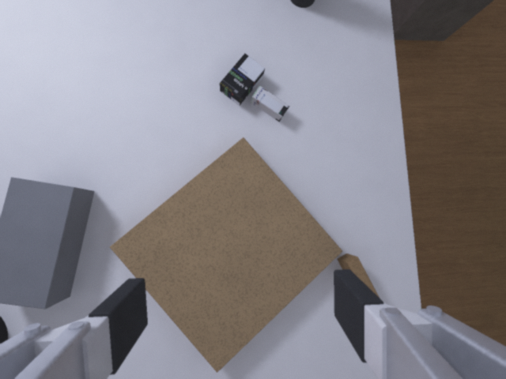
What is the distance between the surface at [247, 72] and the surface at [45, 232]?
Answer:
Around 0.326 m.
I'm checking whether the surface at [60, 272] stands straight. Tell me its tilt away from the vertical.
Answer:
Around 0 deg.
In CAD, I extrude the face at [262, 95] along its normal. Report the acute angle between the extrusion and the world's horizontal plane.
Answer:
Around 89 deg.
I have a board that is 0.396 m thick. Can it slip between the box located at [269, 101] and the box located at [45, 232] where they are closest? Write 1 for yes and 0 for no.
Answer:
0
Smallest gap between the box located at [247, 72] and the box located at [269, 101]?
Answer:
Around 0.009 m.
